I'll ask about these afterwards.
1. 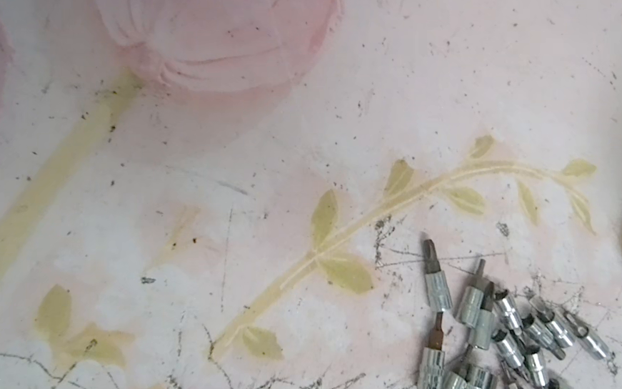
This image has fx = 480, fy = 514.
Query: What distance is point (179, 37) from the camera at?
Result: 8.4 inches
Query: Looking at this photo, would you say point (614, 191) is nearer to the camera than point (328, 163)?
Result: no
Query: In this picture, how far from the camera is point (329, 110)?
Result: 9.2 inches
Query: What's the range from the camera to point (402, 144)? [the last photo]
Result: 9.7 inches
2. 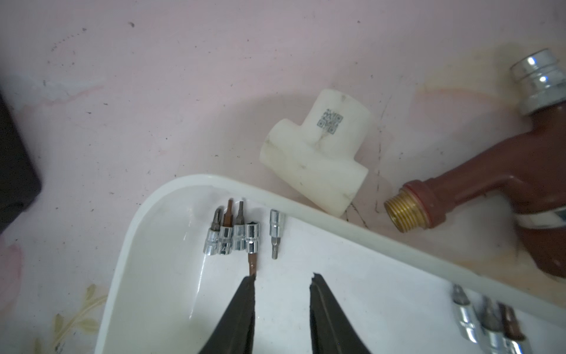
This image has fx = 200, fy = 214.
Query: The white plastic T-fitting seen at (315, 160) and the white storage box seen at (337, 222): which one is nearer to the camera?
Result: the white storage box
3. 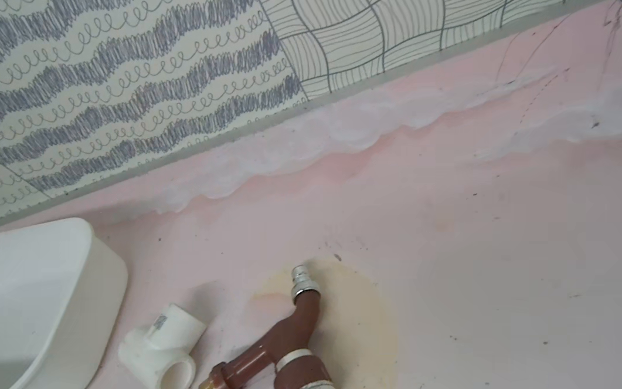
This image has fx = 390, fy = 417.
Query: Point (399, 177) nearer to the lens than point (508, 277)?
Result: no
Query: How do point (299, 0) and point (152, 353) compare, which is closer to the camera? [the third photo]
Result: point (152, 353)
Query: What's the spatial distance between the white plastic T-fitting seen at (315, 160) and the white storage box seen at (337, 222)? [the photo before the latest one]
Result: 1.6 inches
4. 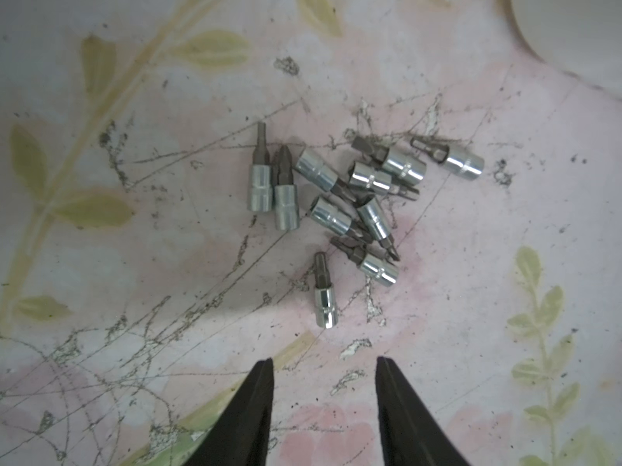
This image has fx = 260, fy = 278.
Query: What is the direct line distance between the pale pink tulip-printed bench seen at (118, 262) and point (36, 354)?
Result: 2.2 inches
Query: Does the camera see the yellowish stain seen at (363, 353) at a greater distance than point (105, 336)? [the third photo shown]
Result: no
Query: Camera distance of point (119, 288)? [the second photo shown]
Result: 4.2 inches
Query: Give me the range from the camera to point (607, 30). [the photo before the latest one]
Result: 14.0 inches
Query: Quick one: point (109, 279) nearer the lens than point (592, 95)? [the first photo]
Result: yes
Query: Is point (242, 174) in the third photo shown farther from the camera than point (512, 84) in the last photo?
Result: yes
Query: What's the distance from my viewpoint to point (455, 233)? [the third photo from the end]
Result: 4.8 inches
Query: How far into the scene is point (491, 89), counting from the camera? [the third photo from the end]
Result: 4.8 inches
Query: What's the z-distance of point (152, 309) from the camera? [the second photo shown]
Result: 5.3 inches
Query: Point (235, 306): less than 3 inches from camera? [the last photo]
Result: no
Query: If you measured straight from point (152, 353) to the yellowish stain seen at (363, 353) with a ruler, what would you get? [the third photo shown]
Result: 6.4 inches
